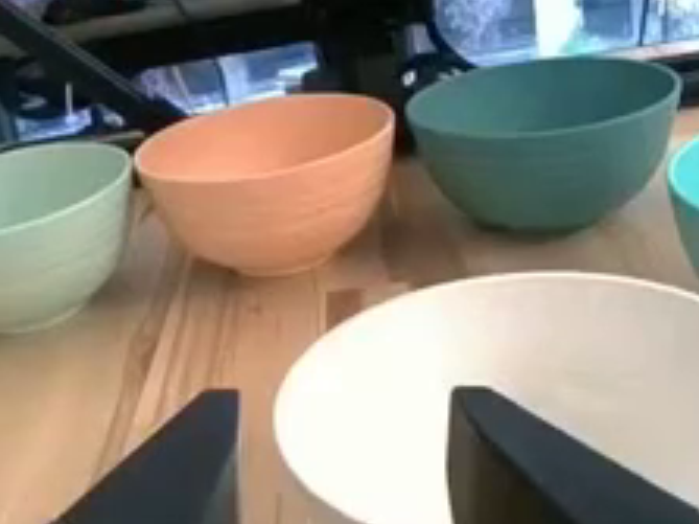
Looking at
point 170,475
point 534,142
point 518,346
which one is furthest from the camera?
point 534,142

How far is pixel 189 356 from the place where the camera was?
0.50 meters

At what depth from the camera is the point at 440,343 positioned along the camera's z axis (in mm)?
368

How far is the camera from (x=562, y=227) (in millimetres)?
568

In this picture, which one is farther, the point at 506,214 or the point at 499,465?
the point at 506,214

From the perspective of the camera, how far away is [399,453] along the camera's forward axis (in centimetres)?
35.4

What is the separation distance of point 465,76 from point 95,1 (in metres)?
0.61

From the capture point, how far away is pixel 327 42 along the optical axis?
0.72 m

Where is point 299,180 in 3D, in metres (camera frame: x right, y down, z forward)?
(-0.027, -0.042, 0.519)

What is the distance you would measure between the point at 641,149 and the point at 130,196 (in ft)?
0.90

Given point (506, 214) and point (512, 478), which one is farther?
point (506, 214)

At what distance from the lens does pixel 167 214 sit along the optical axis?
54.9cm

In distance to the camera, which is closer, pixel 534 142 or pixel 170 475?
pixel 170 475

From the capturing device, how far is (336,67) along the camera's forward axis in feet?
2.40

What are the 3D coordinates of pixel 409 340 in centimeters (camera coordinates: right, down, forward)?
(2.0, 2.8, 36.4)

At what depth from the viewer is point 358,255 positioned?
22.99 inches

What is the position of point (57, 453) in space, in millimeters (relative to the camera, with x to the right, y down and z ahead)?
(-129, 84, 437)

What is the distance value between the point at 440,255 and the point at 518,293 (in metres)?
0.20

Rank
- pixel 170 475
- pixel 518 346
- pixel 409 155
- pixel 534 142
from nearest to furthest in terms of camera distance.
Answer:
pixel 170 475, pixel 518 346, pixel 534 142, pixel 409 155

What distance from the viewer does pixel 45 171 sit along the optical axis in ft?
2.02

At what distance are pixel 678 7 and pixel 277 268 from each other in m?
3.30

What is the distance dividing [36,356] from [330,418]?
24.8 cm

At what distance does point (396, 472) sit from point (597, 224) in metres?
0.28
